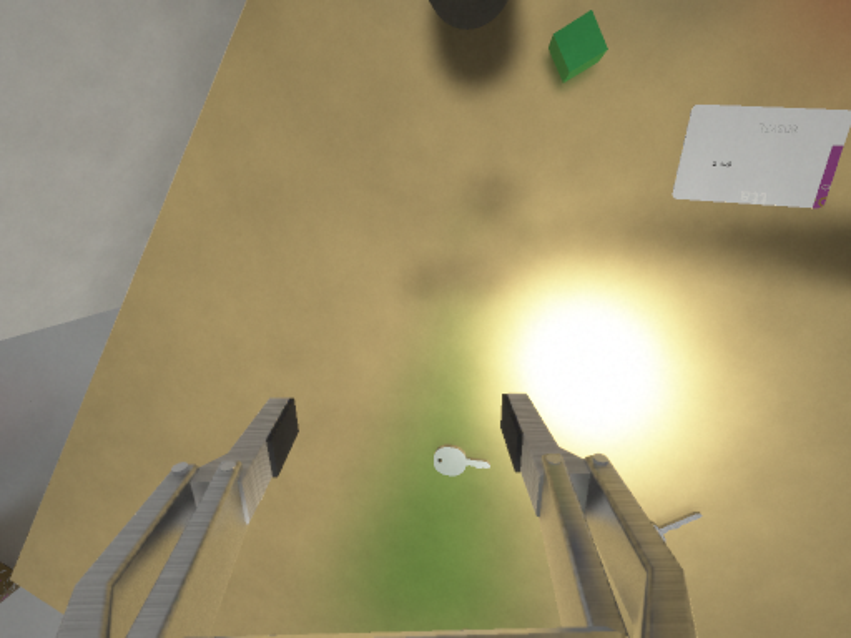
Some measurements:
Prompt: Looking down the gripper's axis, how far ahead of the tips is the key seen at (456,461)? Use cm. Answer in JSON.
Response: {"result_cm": 11.9}

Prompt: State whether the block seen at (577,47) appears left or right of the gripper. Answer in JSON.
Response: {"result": "right"}

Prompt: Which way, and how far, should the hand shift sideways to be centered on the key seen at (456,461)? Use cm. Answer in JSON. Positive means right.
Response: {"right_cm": 3.8}

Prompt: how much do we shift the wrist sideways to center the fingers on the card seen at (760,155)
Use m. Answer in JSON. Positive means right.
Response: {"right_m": 0.213}

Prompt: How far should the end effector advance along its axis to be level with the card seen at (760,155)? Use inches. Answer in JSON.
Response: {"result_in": 4.2}

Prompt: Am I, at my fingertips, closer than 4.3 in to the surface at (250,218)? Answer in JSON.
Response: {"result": false}

